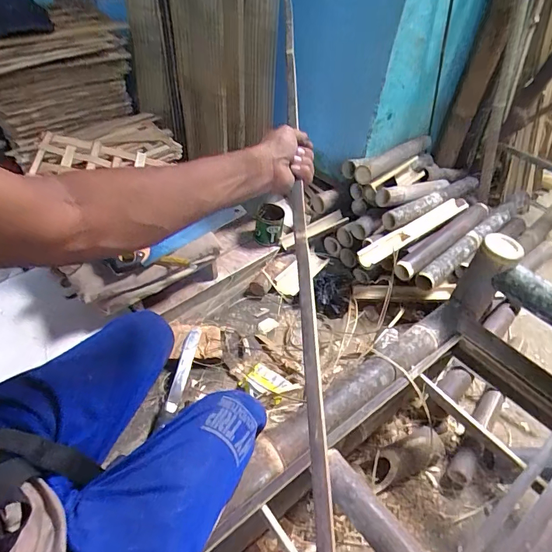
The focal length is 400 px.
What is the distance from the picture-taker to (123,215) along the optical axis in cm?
40.2

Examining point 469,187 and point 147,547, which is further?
point 469,187

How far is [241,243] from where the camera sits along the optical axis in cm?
143.3

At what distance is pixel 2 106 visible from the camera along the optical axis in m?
1.078

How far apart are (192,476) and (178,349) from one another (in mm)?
603

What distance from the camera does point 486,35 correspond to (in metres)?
1.587

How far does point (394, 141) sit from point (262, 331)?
39.63 inches

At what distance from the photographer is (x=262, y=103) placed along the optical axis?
2.143 metres

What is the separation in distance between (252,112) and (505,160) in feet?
4.003

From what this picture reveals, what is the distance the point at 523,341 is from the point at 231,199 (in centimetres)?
114.6

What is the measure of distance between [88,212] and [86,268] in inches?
29.08

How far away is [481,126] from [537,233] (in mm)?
514

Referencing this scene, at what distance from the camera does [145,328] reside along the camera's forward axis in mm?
699

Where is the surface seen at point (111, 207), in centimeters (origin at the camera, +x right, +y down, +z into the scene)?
(-16.4, -6.8, 39.8)

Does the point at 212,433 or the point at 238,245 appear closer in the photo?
the point at 212,433

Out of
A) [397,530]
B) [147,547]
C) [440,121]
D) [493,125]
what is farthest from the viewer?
[440,121]

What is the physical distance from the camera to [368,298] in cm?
134.7

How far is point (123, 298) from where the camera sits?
1.059 metres

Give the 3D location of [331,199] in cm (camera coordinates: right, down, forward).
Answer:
(20.6, -28.5, 149.6)

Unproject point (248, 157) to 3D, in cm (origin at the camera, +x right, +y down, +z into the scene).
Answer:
(-3.3, -14.2, 48.0)

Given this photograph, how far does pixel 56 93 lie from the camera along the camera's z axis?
1.081 m

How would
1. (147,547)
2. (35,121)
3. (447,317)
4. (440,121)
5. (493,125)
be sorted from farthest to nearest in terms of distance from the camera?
(440,121) → (493,125) → (35,121) → (447,317) → (147,547)
